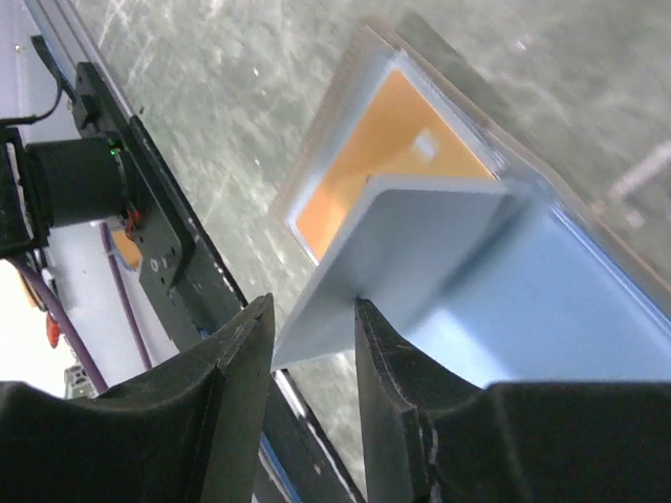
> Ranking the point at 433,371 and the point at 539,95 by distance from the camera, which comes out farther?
Probably the point at 539,95.
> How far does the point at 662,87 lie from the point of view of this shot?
I'd say 11.1 cm.
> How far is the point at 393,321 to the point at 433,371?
Straight line: 8.8 cm.
